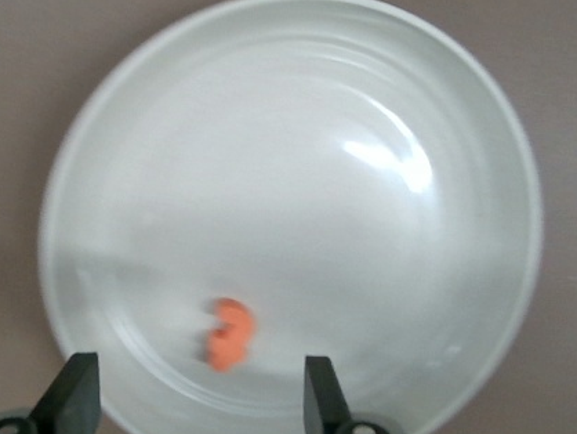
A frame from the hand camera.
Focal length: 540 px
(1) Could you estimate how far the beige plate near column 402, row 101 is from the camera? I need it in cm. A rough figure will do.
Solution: That's 22cm.
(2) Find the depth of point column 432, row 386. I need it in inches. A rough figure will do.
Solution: Point column 432, row 386 sits about 10in away.
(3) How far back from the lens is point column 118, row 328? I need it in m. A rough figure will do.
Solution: 0.22m, roughly.
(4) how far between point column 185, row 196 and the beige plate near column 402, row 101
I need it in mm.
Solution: My estimate is 97mm.
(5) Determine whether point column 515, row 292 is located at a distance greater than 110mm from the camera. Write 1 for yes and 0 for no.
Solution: 1
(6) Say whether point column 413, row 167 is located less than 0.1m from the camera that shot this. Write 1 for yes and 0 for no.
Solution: 0
